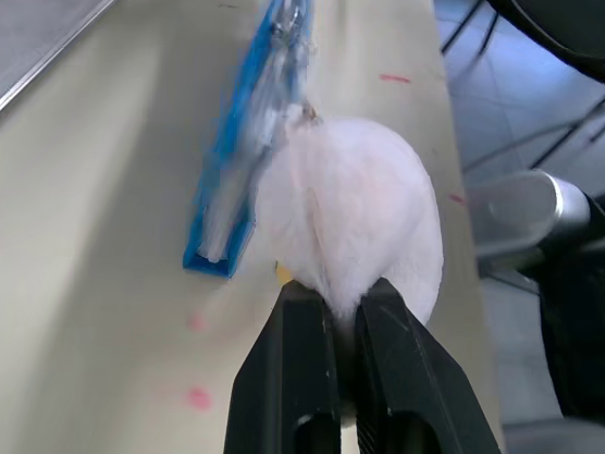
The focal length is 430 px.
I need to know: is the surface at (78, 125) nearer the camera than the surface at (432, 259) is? Nope
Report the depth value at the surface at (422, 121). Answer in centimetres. 26.9 cm
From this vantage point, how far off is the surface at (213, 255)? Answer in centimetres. 16.8 cm
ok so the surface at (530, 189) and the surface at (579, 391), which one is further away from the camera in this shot The surface at (530, 189)
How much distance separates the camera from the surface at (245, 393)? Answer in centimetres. 6.3 cm
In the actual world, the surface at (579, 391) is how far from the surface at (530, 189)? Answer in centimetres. 18.6 cm
